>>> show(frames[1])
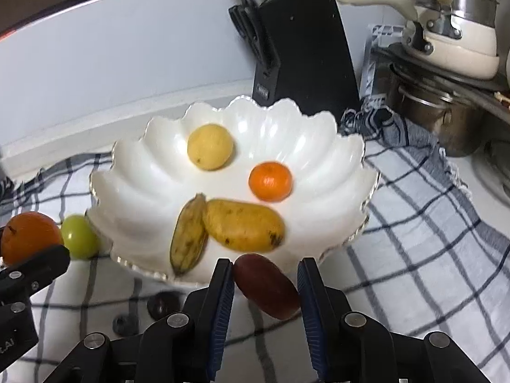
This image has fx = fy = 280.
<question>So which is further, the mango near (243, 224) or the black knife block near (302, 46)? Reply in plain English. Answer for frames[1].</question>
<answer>Of the mango near (243, 224) and the black knife block near (302, 46), the one farther from the camera is the black knife block.</answer>
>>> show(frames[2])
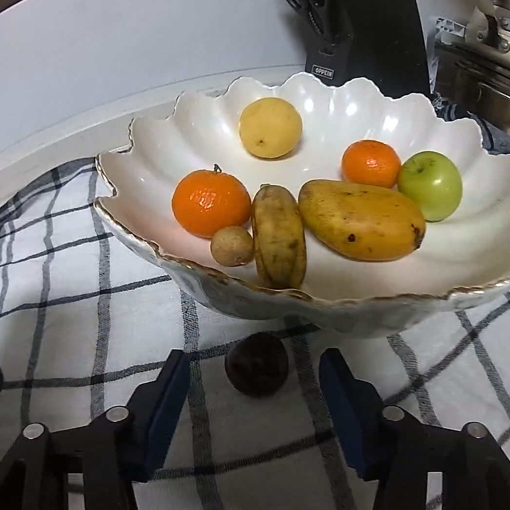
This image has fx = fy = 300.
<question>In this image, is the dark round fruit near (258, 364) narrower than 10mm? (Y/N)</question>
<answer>N.</answer>
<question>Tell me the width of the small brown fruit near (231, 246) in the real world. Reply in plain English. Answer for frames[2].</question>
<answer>The small brown fruit near (231, 246) is roughly 23mm across.</answer>
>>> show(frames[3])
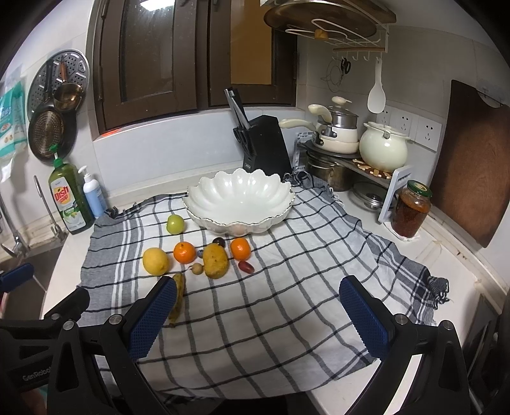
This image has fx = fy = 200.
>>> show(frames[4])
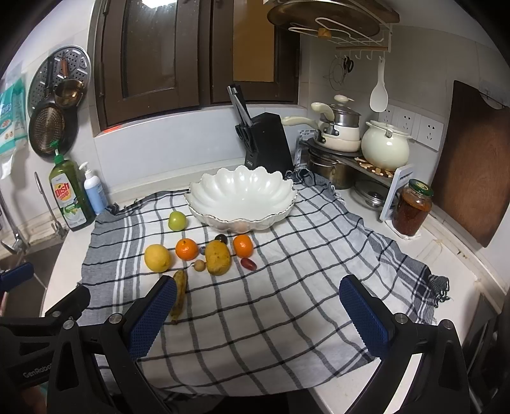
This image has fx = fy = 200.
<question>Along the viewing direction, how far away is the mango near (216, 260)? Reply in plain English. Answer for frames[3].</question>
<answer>The camera's distance to the mango near (216, 260) comes out to 356mm.</answer>
